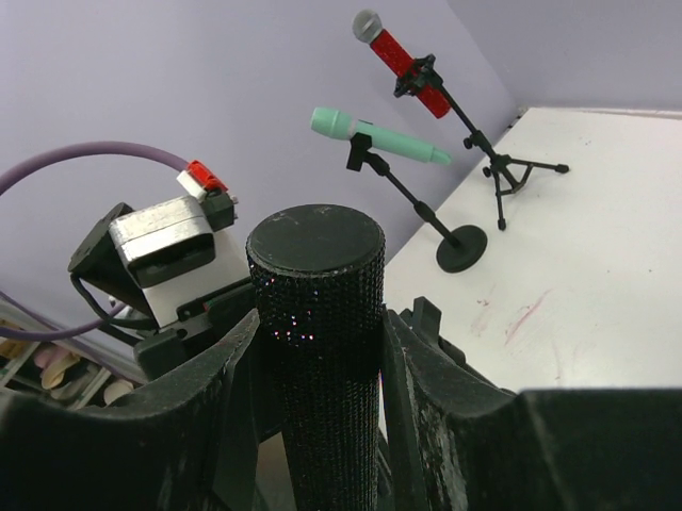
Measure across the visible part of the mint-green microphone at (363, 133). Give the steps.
Real span ≈ 23.7 cm
Edges: (312, 116), (450, 162)
Span in the image = √((450 - 312)² + (162 - 116)²) = 145 px
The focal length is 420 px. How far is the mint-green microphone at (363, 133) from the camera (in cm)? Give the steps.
Distance = focal length · real span / span in the image = 420 · 23.7 / 145 = 68.6 cm
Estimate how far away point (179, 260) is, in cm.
20.9
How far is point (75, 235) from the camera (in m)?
0.795
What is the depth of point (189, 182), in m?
0.201
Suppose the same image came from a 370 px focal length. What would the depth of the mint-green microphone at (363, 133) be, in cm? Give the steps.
Distance = focal length · real span / span in the image = 370 · 23.7 / 145 = 60.5 cm
